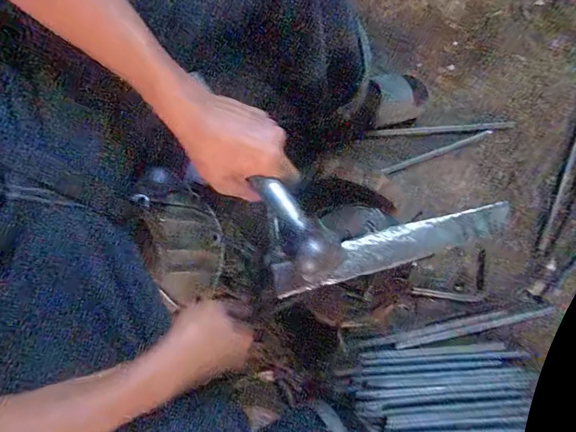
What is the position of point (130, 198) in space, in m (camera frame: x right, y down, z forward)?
(-0.152, -0.017, 0.361)

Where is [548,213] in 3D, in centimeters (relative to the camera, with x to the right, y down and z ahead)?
(56.5, -0.6, 81.1)

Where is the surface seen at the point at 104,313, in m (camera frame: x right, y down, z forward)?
(-0.164, 0.088, 0.335)

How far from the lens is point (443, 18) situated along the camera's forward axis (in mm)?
894

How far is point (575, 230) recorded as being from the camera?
0.798 m

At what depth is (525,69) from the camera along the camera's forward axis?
861mm

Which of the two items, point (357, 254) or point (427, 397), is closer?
point (357, 254)

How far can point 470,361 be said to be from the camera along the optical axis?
0.757 metres

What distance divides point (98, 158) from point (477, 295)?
0.746 metres

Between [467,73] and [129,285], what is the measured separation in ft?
2.813

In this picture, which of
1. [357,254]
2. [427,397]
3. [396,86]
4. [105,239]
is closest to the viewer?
[105,239]

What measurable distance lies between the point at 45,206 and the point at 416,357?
27.63 inches

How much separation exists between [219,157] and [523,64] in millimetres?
849

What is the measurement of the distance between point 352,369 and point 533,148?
62.2 centimetres

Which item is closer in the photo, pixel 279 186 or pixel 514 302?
pixel 279 186

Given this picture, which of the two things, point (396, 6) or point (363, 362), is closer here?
point (363, 362)

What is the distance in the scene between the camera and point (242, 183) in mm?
366

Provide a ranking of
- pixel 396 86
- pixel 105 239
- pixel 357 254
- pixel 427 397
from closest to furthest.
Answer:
pixel 105 239 → pixel 357 254 → pixel 427 397 → pixel 396 86

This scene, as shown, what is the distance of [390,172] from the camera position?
2.725ft

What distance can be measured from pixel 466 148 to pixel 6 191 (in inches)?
32.25

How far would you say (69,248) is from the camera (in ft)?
1.071

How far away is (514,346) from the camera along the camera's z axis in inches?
29.79

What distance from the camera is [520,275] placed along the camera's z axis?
78.5 centimetres
